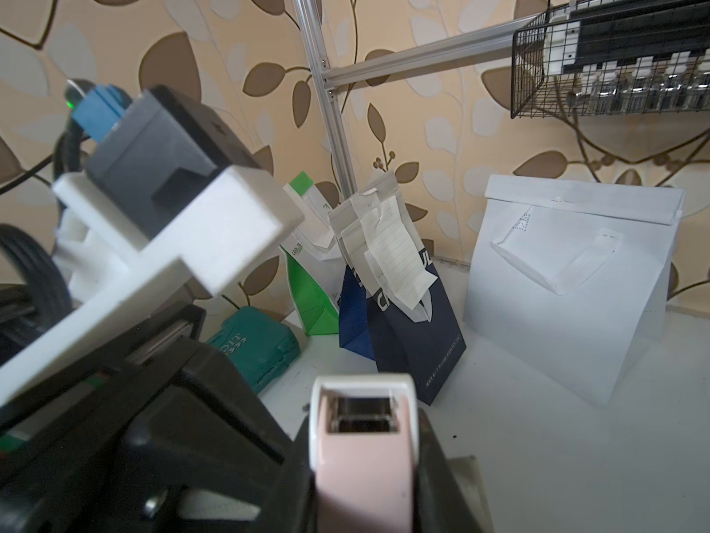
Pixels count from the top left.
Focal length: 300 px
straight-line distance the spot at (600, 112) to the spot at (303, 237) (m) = 0.446
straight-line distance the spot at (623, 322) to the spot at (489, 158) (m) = 0.345
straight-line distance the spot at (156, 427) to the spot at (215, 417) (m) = 0.021
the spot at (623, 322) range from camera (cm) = 34.9
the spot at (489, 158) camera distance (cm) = 57.2
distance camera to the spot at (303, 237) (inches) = 21.9
